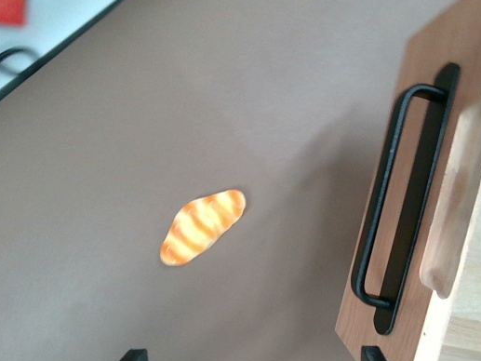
If this shot were displayed mirrored, like a selfie preview, is the roll @ (203,225) on the left or right of the handle @ (402,193)? Right.
If something is placed just right of the handle @ (402,193) in the picture, is it on the side of the handle @ (402,193) that faces the roll @ (203,225)? No.
